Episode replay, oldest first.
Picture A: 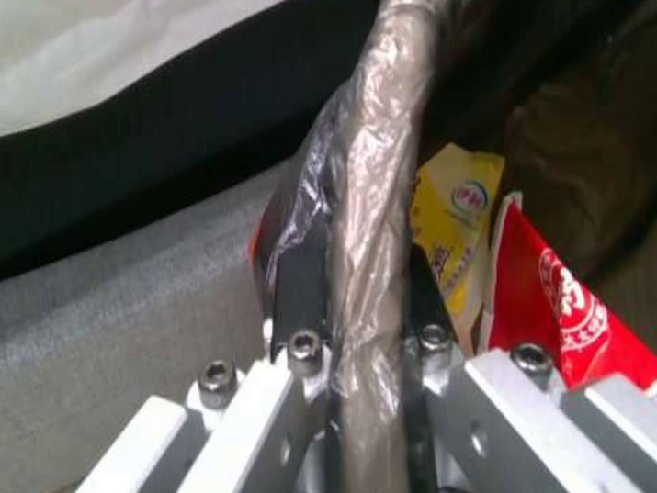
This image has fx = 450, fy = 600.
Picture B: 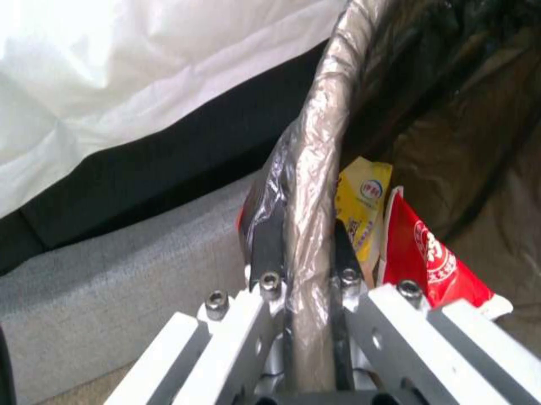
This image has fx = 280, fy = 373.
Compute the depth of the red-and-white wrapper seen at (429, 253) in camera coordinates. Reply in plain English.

The camera is separated from the red-and-white wrapper seen at (429, 253) by 17.0 centimeters.

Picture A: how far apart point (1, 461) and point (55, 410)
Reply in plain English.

The estimated distance from point (55, 410) to point (1, 461) is 5.4 centimeters.

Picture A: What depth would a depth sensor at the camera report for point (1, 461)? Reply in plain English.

Along the camera's viewing axis, point (1, 461) is 35.2 centimeters out.

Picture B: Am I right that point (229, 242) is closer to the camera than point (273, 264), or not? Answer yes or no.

No.

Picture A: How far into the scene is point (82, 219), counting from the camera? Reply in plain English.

The scene depth at point (82, 219) is 31.9 centimeters.

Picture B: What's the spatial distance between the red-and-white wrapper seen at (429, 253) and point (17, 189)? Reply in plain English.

In the real scene, the red-and-white wrapper seen at (429, 253) and point (17, 189) are separated by 29.4 centimeters, point to point.

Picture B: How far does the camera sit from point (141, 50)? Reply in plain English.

The camera's distance to point (141, 50) comes out to 19.0 centimeters.

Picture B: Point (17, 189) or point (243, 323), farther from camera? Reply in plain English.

Of the pair point (17, 189) and point (243, 323), the one farther out is point (17, 189).

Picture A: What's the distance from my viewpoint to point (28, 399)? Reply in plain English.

The camera is separated from point (28, 399) by 33.7 centimeters.

